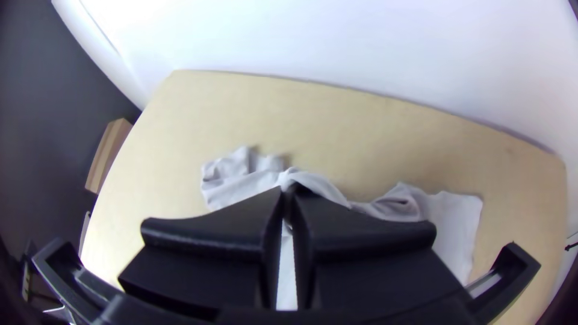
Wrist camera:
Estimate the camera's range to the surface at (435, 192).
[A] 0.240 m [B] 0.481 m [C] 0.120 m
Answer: A
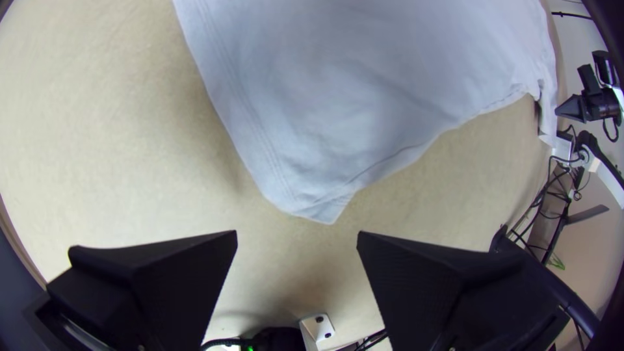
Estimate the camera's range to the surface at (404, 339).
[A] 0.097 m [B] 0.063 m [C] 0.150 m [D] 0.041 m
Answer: B
